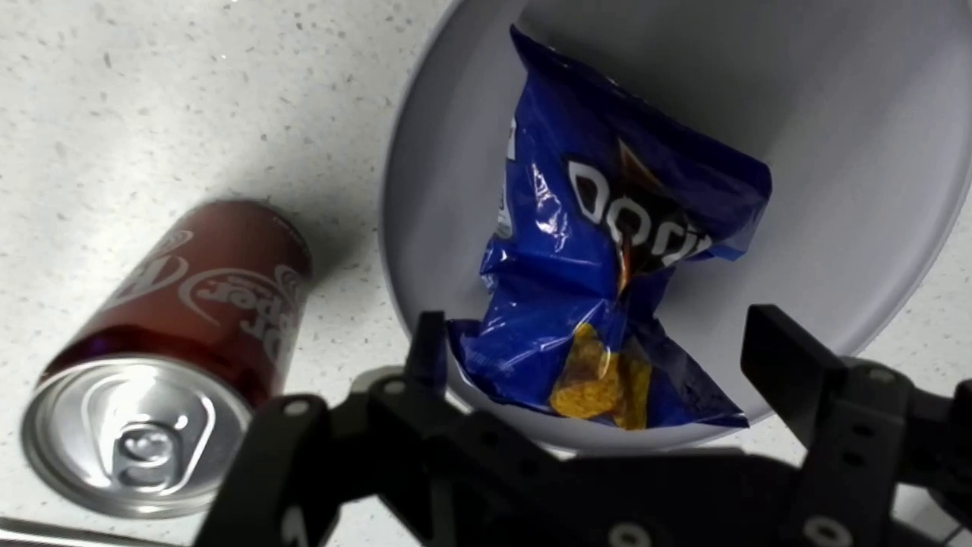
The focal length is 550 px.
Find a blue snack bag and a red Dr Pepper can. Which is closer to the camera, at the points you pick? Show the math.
Blue snack bag: at (632, 198), depth: about 17.3 cm
Red Dr Pepper can: at (156, 382), depth: about 13.2 cm
Compare the depths: 13.2 < 17.3
Closer to the camera: red Dr Pepper can
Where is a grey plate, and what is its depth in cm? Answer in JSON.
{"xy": [825, 84], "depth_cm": 23.4}
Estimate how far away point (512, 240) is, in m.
0.209
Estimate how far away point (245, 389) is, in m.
0.140
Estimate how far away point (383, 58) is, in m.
0.204
